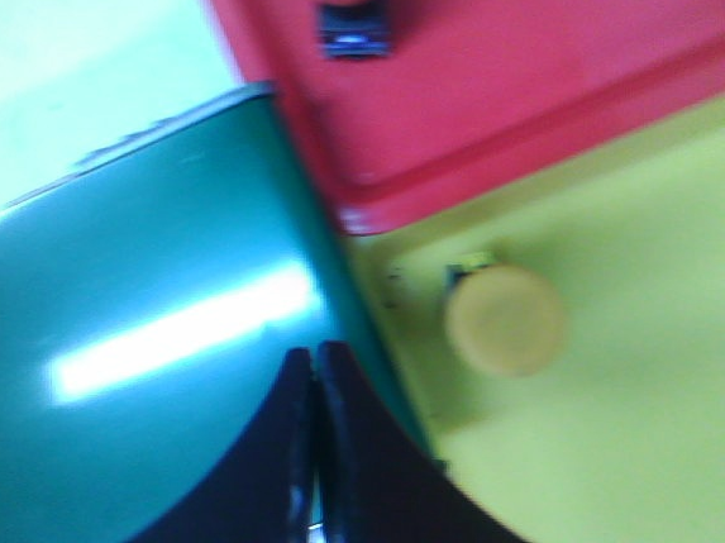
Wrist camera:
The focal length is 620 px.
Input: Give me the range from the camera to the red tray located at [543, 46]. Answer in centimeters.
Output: around 28.4 centimeters
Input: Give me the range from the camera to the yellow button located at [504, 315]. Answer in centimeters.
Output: around 20.9 centimeters
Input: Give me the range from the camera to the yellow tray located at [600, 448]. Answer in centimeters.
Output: around 27.6 centimeters
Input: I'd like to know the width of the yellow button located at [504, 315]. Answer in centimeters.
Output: around 3.9 centimeters
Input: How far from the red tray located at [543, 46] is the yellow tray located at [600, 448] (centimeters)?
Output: around 18.1 centimeters
